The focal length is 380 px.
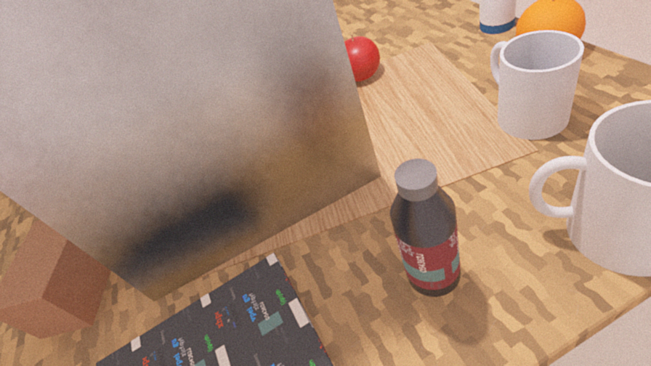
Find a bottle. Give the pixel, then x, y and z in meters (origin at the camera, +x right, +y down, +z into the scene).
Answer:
(426, 229), at (0.075, 0.034, 0.285)

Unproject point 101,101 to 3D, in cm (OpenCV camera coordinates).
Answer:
(-17.3, -6.3, 29.6)

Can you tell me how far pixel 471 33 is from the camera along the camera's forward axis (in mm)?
630

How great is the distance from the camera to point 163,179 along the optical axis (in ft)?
1.174

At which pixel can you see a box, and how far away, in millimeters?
[51, 285], 417 millimeters

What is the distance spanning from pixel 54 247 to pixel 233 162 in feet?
0.846

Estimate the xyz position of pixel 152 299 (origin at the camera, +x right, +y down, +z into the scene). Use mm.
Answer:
(-201, 136, 447)

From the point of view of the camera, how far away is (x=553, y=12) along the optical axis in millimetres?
481

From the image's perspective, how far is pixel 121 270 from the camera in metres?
0.403

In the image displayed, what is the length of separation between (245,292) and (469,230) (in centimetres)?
24.3

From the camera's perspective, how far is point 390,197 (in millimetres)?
450

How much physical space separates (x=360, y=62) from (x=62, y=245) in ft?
1.514

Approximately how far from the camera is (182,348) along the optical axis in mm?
386

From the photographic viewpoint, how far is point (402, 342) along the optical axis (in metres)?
0.341

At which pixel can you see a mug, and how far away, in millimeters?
(536, 91), 399 millimeters

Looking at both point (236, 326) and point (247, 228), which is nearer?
point (236, 326)

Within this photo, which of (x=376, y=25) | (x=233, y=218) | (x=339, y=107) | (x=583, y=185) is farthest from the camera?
(x=376, y=25)

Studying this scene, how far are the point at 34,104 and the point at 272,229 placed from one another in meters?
0.257

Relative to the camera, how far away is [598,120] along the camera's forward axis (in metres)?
0.300

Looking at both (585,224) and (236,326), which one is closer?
(585,224)
